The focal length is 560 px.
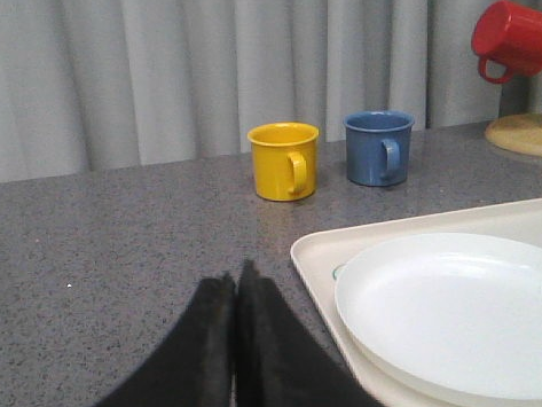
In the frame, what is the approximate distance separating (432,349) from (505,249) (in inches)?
5.13

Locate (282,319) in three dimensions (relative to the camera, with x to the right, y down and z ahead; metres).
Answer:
(0.002, 0.020, 0.100)

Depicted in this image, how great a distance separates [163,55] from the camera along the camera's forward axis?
70.1 cm

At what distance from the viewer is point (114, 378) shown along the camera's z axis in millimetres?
371

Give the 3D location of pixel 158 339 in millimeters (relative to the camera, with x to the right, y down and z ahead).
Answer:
(-81, 98, 402)

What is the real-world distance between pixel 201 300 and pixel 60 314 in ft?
1.202

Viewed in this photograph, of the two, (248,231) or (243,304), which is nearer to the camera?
(243,304)

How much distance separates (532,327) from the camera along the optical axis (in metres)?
0.394

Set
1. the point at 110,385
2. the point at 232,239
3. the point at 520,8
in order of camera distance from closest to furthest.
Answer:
the point at 110,385
the point at 232,239
the point at 520,8

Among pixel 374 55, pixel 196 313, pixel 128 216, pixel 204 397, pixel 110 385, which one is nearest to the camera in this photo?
pixel 204 397

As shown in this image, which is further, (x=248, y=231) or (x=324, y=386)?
(x=248, y=231)

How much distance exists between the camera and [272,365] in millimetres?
84

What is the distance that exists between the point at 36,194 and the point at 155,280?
280mm

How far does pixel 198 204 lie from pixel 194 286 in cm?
16.9

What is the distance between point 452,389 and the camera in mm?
324

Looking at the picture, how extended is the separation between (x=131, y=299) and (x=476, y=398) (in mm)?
261

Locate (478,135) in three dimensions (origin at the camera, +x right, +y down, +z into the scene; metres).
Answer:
(0.283, -0.093, 0.787)

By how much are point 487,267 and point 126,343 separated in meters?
0.286

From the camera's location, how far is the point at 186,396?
2.87 inches

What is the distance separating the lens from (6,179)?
707 mm

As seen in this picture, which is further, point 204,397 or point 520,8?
point 520,8

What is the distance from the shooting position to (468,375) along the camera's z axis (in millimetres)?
355

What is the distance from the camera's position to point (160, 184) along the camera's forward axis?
683mm
